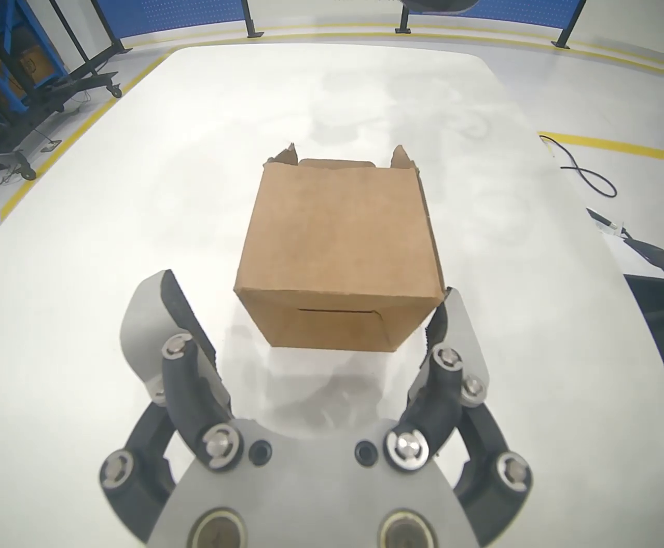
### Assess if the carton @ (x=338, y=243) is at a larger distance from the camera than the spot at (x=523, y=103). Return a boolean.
False

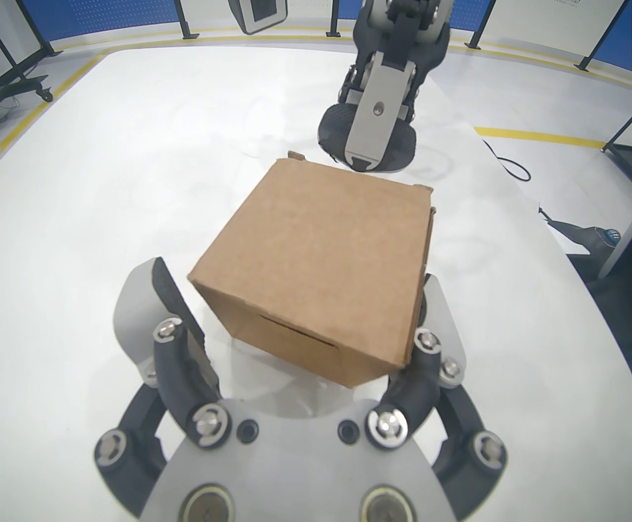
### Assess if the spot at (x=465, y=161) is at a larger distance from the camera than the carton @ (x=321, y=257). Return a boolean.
True

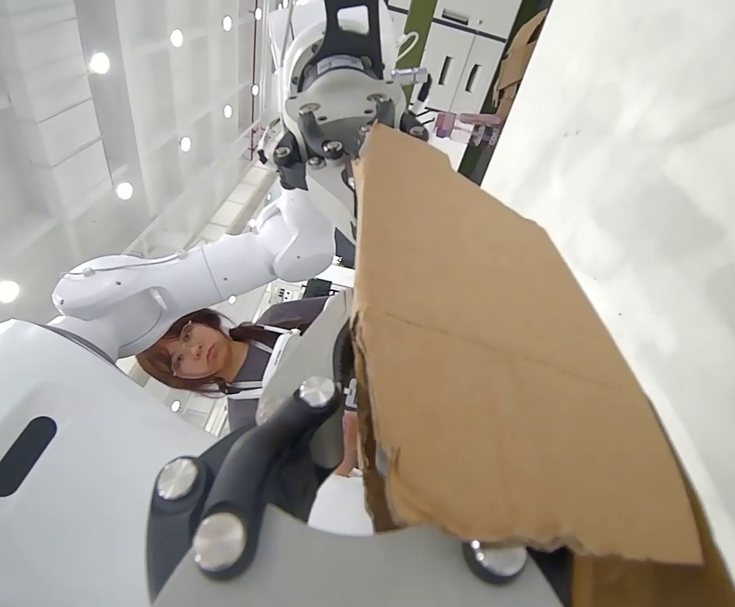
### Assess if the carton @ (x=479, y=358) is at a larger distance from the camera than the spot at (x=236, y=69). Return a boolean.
False

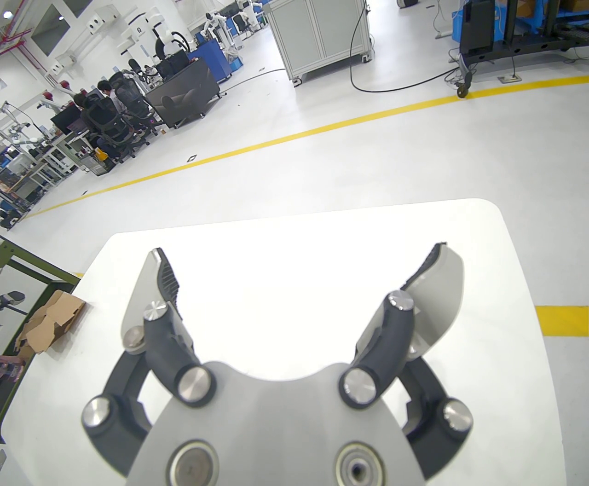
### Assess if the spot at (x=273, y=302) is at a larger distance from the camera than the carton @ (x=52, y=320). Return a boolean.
False

